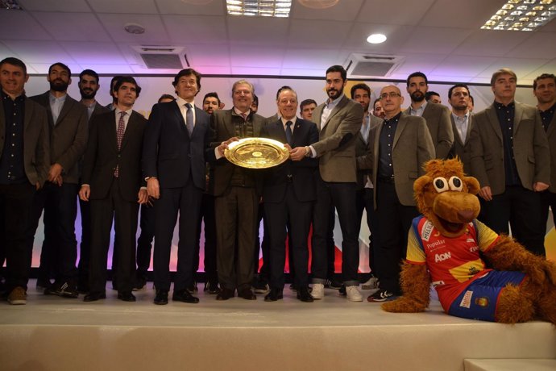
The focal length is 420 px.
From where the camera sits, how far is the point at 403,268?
2.54m

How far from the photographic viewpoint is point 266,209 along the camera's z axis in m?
3.21

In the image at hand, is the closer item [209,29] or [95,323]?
[95,323]

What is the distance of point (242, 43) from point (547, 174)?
390 centimetres

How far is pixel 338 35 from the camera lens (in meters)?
5.34

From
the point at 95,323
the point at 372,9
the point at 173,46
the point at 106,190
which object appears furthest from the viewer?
the point at 173,46

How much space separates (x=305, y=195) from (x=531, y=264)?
4.98 ft

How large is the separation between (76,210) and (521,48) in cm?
585

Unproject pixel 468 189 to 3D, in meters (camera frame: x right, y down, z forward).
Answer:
(1.12, 0.03, 2.48)

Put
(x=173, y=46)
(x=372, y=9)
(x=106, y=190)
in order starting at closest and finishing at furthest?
(x=106, y=190)
(x=372, y=9)
(x=173, y=46)

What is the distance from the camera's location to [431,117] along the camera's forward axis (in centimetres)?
372

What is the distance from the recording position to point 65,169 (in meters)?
3.18

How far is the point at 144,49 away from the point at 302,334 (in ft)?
15.9

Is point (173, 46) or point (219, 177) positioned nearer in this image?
point (219, 177)

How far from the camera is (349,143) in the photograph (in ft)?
10.9

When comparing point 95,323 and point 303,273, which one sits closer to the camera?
point 95,323

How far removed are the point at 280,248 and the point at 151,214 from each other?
1334 mm

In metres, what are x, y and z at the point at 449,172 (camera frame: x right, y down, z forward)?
(0.99, -0.07, 2.43)

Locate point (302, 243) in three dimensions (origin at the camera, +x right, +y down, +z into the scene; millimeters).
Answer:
(186, 437, 3197)

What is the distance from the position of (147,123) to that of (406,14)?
337cm

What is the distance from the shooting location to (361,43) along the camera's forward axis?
552 centimetres

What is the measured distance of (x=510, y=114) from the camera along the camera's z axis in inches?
130

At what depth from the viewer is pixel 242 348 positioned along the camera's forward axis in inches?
77.8
